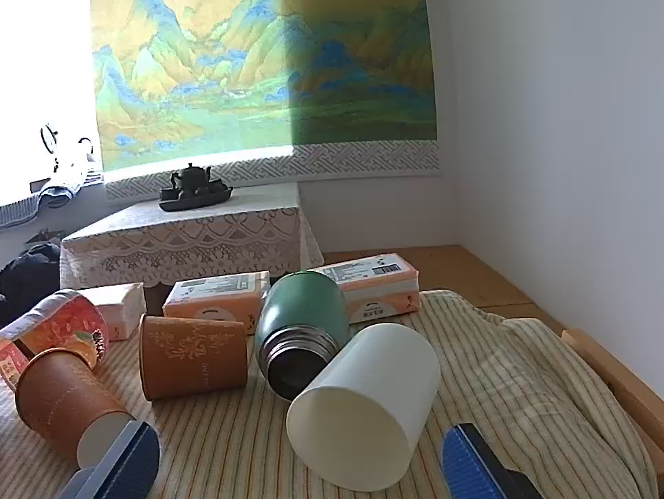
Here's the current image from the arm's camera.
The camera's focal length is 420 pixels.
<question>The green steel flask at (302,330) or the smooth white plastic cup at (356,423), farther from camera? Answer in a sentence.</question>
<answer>Checking the green steel flask at (302,330) against the smooth white plastic cup at (356,423), the farther from the camera turns out to be the green steel flask.</answer>
